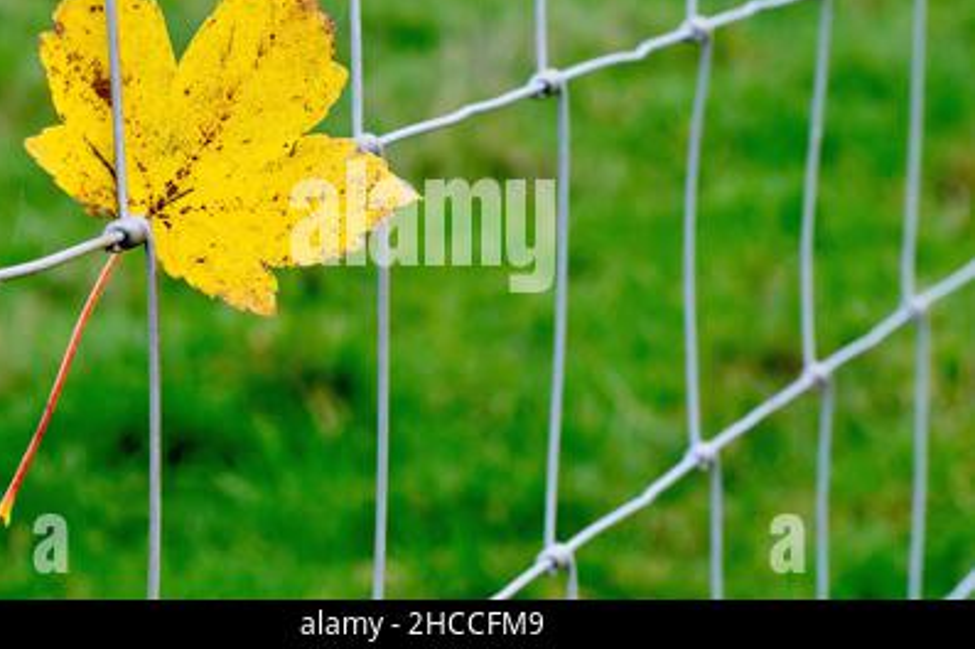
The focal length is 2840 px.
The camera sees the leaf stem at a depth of 0.798 m.
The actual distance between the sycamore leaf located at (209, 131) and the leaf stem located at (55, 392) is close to 0.093 m.
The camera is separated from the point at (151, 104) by 0.832 m.
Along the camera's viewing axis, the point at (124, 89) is 0.827 m out.
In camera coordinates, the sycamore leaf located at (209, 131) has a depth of 0.836 m.
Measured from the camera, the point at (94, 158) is 0.827 m away.
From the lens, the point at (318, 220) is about 0.847 m away.
